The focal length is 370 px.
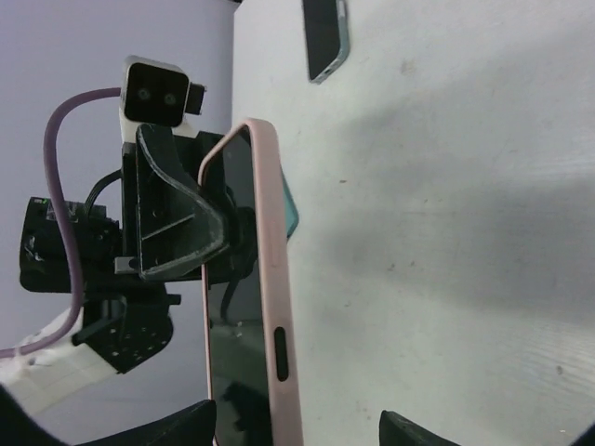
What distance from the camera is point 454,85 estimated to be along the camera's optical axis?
0.25 metres

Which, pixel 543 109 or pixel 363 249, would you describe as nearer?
pixel 543 109

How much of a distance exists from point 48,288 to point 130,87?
0.725 ft

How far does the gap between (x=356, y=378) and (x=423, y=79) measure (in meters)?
0.33

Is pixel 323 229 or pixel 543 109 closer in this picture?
pixel 543 109

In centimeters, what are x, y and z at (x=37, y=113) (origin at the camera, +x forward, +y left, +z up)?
(59.8, 42.7, 17.9)

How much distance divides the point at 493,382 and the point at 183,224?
0.24 m

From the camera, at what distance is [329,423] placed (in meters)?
0.50

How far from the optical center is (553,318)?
21.2 centimetres

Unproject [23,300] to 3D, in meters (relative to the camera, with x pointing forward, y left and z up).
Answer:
(0.625, 0.470, -0.136)

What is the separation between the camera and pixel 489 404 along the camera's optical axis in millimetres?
261

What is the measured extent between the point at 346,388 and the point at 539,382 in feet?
0.86

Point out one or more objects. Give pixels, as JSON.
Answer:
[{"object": "phone", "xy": [232, 307]}]

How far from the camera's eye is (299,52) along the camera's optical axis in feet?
1.39

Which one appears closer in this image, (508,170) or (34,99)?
(508,170)

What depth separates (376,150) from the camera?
32.8cm

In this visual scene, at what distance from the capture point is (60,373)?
400 millimetres

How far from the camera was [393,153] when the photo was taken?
12.22 inches
